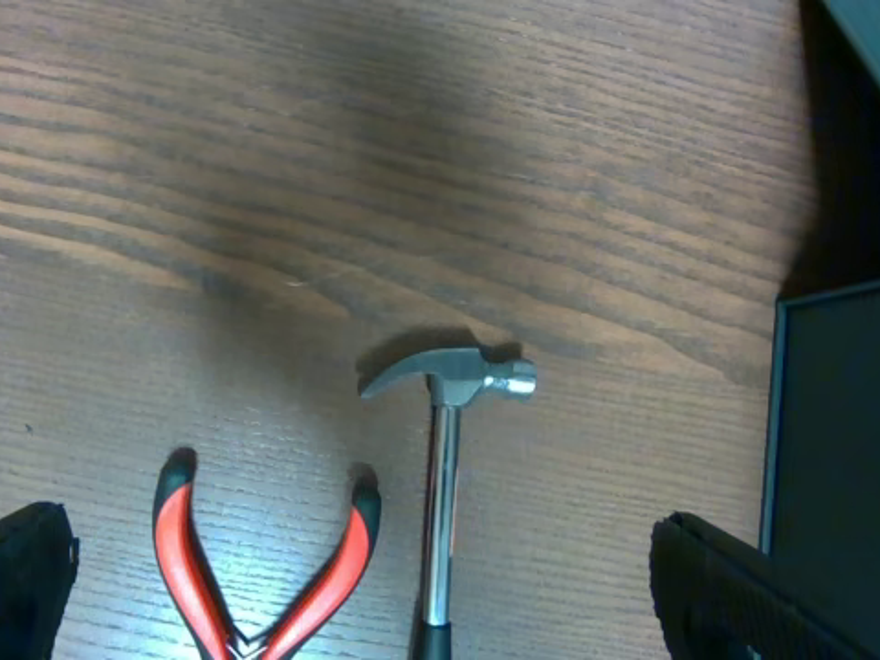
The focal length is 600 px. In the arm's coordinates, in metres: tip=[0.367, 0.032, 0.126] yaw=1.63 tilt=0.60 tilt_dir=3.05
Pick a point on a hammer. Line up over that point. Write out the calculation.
Hammer: pixel (461, 374)
Where the gripper would land: (323, 466)
Error right in the image: about 0.051 m
Error up in the image: about 0.036 m
Image right, in the arm's axes = (cos(yaw), sin(yaw)) = (cos(1.63), sin(1.63)) = (-0.059, 0.998)
Image up, in the arm's axes = (-sin(yaw), cos(yaw)) = (-0.998, -0.059)
Move = error right * image right + error up * image up = 0.051 * (-0.059, 0.998) + 0.036 * (-0.998, -0.059) = (-0.039, 0.049) m
Goal = tip + move = (0.367, 0.032) + (-0.039, 0.049) = (0.328, 0.081) m
Distance to move = sqrt((-0.039)^2 + 0.049^2) = 0.063 m
Lined up to begin with (within 0.02 m)? 0.063 >= 0.02, so no
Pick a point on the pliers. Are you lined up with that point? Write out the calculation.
Pliers: pixel (187, 576)
Where the gripper would land: (323, 466)
Error right in the image: about -0.047 m
Error up in the image: about -0.037 m
Image right, in the arm's axes = (cos(yaw), sin(yaw)) = (cos(1.63), sin(1.63)) = (-0.059, 0.998)
Image up, in the arm's axes = (-sin(yaw), cos(yaw)) = (-0.998, -0.059)
Move = error right * image right + error up * image up = -0.047 * (-0.059, 0.998) + (-0.037) * (-0.998, -0.059) = (0.040, -0.045) m
Goal = tip + move = (0.367, 0.032) + (0.040, -0.045) = (0.407, -0.013) m
Distance to move = sqrt(0.040^2 + (-0.045)^2) = 0.060 m
Lined up (within 0.02 m)? 0.060 >= 0.02, so no
